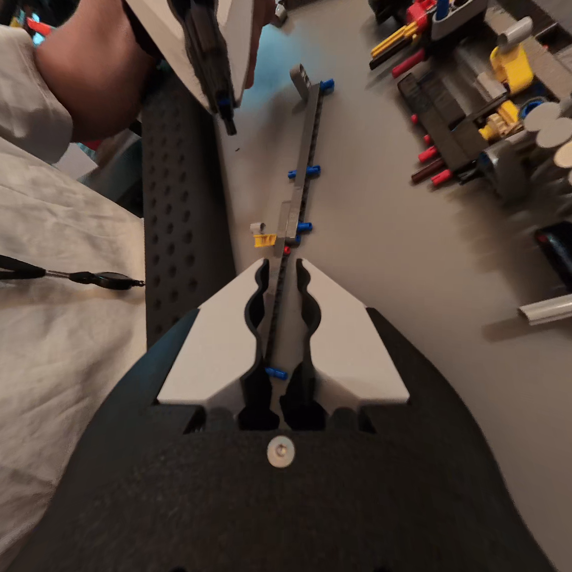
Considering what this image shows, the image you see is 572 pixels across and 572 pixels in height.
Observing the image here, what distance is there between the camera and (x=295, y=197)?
165 millimetres

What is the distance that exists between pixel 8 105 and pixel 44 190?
99 mm

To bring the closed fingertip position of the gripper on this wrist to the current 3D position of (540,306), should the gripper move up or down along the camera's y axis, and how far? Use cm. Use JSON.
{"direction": "down", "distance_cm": 2.2}

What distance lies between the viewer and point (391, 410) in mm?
61

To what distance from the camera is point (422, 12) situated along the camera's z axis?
0.115 m

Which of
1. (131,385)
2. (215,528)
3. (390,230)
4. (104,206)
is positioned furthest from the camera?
(104,206)

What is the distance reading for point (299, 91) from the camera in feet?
0.578

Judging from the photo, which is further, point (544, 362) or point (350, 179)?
point (350, 179)

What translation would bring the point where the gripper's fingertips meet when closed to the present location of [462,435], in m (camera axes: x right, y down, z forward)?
(0.042, 0.050, -0.096)

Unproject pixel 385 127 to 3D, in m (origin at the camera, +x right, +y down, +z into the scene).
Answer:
(0.060, -0.096, 0.145)

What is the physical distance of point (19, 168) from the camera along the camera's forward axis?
238mm

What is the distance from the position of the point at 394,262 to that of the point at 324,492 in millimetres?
111

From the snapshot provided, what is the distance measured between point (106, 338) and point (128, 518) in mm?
246

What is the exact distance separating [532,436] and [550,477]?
1.3 cm

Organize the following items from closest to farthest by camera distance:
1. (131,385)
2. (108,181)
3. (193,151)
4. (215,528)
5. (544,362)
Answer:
(215,528) < (131,385) < (544,362) < (193,151) < (108,181)

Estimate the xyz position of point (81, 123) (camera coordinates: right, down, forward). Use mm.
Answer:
(-261, -207, 306)

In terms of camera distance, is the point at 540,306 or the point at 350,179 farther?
the point at 350,179

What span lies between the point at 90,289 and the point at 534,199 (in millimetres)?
336

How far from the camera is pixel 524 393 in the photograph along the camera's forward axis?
0.310 ft

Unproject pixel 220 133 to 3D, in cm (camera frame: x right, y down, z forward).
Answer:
(-6.4, -15.0, 23.6)

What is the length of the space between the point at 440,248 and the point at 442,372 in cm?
5.9

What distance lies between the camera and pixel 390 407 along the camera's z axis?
2.43 inches

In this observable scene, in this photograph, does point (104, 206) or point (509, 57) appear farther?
point (104, 206)

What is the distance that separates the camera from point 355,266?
140 millimetres

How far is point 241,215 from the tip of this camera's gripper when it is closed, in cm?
7.3

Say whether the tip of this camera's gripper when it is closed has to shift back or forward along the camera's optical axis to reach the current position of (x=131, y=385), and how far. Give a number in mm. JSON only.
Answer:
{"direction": "back", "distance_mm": 86}

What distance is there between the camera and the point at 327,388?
0.068 m
